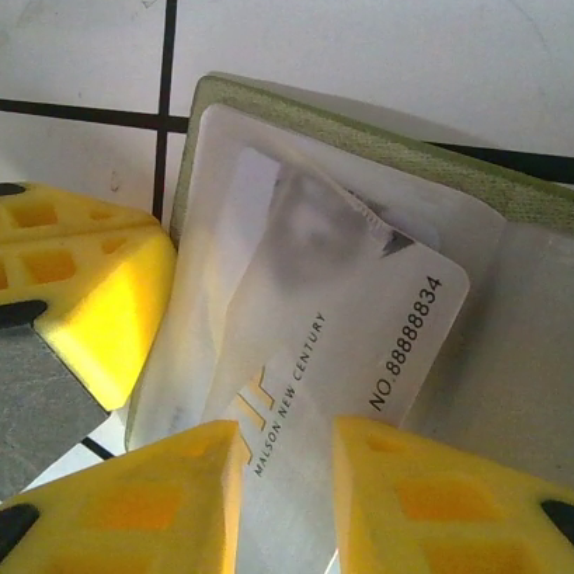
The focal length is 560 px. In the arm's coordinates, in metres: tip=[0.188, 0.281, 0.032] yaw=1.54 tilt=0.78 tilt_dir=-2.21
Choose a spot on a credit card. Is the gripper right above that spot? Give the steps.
Credit card: at (357, 334)
Spot straight below the gripper: (320, 428)
Error right in the picture ≈ 0.008 m
Error up in the picture ≈ 0.018 m
Picture right, in the arm's axes = (cos(yaw), sin(yaw)) = (cos(1.54), sin(1.54)) = (0.031, 1.000)
Picture up, in the arm's axes = (-sin(yaw), cos(yaw)) = (-1.000, 0.031)
Move = error right × picture right + error up × picture up = 0.008 × (0.031, 1.000) + 0.018 × (-1.000, 0.031) = (-0.018, 0.009) m
New position = tip + move = (0.188, 0.281) + (-0.018, 0.009) = (0.170, 0.290) m
Length of the move = √((-0.018)² + 0.009²) = 0.02012 m
Lined up (within 0.02 m)? 0.02012 ≥ 0.02, so no
